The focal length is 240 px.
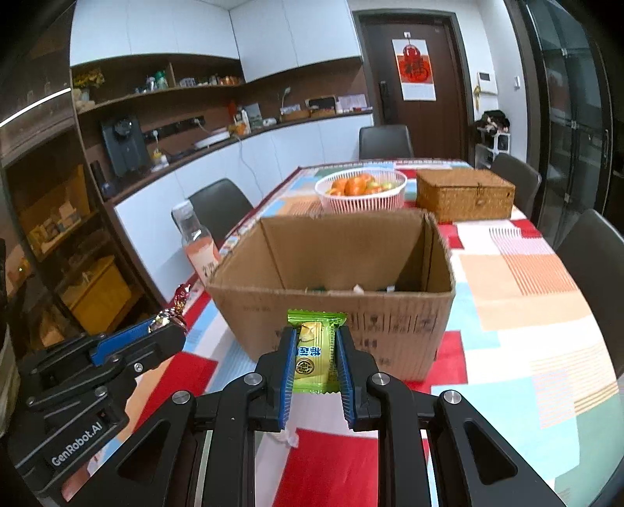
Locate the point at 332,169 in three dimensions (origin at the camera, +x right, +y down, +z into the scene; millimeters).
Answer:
(77, -465, 1064)

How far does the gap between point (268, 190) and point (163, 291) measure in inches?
48.53

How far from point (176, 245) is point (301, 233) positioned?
962 millimetres

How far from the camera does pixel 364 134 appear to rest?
4.968 feet

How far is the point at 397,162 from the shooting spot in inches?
40.09

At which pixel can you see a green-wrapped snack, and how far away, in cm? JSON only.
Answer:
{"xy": [314, 351], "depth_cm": 10.7}

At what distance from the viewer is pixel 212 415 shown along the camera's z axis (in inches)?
2.38

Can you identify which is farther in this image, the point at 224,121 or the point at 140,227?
the point at 224,121

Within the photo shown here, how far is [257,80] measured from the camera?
1.59 m

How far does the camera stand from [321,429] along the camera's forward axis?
227 mm

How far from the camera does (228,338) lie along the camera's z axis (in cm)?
36.2

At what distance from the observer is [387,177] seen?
67.9 centimetres

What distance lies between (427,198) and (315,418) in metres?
0.53

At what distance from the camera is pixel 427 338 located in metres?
0.19

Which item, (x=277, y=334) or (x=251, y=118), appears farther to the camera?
(x=251, y=118)

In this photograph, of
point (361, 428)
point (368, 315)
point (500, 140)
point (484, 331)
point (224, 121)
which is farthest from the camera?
point (224, 121)

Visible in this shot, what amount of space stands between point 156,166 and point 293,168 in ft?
3.96

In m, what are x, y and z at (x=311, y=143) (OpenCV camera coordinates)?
(-0.040, -1.065, 1.848)

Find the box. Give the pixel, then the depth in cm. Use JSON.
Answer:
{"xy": [390, 324], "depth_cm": 18.5}
